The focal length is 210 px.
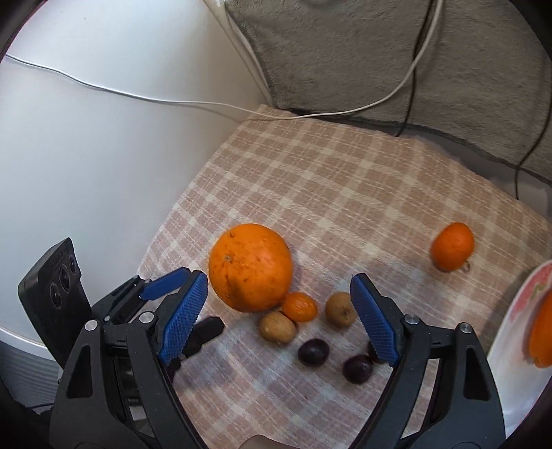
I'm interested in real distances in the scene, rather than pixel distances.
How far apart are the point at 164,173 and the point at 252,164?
12.6 centimetres

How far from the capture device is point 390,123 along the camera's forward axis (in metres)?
0.205

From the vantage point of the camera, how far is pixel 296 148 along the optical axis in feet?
0.820

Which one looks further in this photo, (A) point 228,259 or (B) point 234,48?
(B) point 234,48

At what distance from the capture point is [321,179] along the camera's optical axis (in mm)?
214

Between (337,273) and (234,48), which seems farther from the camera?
(234,48)

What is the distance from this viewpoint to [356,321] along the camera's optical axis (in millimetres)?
144

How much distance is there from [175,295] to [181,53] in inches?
11.11

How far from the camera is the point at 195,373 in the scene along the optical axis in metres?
0.165

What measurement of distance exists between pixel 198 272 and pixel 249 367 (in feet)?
0.374

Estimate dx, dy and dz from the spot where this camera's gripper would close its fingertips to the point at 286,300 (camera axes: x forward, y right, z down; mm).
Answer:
(28, 6, 28)

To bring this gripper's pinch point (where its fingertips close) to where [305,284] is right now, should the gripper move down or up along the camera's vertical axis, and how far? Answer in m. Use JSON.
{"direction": "down", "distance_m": 0.021}

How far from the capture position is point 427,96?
142 millimetres

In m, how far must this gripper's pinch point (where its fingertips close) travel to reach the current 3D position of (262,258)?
0.022

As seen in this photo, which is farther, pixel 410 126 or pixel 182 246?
pixel 182 246

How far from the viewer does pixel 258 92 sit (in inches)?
11.96

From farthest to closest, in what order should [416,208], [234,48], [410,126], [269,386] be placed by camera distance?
[234,48]
[410,126]
[416,208]
[269,386]

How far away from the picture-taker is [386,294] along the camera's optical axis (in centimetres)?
14.3

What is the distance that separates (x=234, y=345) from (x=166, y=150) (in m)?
0.251

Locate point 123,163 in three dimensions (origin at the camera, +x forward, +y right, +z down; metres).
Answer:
(0.211, -0.195, -0.069)

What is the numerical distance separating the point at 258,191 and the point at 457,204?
0.212m

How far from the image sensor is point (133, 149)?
214 mm

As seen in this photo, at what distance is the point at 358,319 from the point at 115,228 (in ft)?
1.008

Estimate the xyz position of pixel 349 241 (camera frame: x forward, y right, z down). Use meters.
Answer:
(0.175, 0.062, 0.021)

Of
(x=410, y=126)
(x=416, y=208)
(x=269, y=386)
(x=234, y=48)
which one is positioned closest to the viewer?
(x=269, y=386)

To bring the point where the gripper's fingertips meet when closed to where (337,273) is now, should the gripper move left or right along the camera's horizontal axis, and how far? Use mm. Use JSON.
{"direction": "right", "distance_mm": 49}

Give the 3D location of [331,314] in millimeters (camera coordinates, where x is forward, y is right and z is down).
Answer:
(140, 39, 70)
